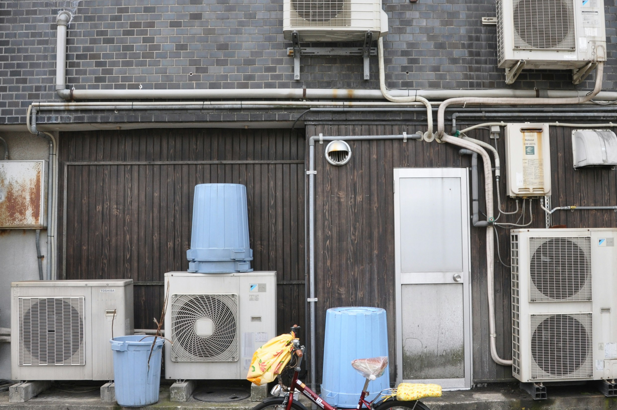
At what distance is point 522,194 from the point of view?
6312mm

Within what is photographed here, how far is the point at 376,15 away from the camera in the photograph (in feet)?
21.1

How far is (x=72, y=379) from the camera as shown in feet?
21.9

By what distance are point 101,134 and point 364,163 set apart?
10.6 ft

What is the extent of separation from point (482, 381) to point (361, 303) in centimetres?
153

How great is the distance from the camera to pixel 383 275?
6575 millimetres

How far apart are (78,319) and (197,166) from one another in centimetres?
212

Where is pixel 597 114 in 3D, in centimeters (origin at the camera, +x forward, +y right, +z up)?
(663, 323, 101)

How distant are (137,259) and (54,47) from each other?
2.61m

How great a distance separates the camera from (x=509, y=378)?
21.4 ft

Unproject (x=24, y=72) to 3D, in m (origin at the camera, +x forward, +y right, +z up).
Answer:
(7.18, -3.20, 1.51)

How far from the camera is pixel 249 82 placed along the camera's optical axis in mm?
6942

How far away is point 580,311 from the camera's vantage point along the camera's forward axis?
598 cm

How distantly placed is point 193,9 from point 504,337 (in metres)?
5.02

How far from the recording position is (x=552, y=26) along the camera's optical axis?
6.34 metres

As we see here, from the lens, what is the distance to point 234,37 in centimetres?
701

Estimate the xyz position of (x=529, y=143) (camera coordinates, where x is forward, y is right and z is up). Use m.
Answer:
(6.32, 2.34, 0.64)

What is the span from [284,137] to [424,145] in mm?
1743
